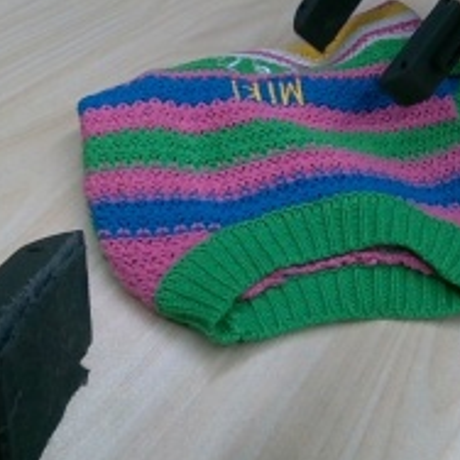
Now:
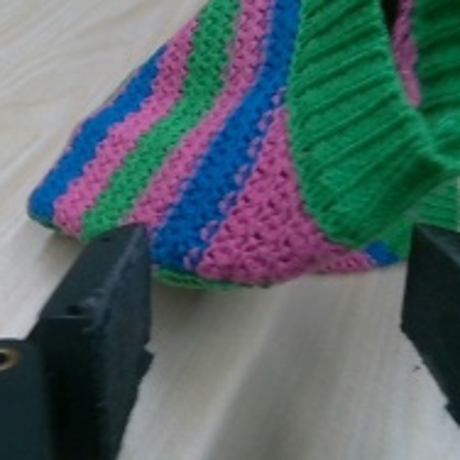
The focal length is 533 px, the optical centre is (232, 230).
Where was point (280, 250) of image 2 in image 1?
moved
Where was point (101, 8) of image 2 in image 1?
[211, 19]
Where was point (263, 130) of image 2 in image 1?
moved
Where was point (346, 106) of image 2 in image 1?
moved
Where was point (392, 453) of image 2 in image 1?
[415, 386]
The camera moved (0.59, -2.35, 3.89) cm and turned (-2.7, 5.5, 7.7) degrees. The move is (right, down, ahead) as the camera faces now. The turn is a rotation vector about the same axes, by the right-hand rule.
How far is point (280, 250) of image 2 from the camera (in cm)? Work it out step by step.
In image 1: it moved, so can't triangulate
Depth ≈ 11.7 cm
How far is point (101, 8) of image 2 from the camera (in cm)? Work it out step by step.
In image 1: (211, 19)
Lens distortion: small
Without the rotation = (211, 19) rotated by (2.7, -5.5, -7.7) degrees = (128, -5)
Disparity in x = 128 - 101 = 27 px
Pixels from centre = 128 - 232 = -104 px
Depth = (focal length * move right - pixels from centre * move ahead) / disparity = (533 * 0.59 - (-104) * 3.89) / 27 = (314.47 - (-404.56)) / 27 = 719.03 / 27 = 26.6 cm
